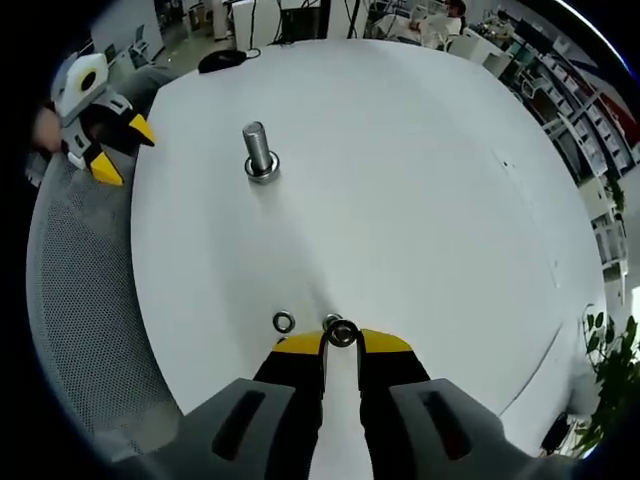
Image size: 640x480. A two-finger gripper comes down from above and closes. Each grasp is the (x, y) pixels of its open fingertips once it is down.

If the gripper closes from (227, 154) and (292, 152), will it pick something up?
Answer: Yes

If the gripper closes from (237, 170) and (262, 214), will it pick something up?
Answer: No

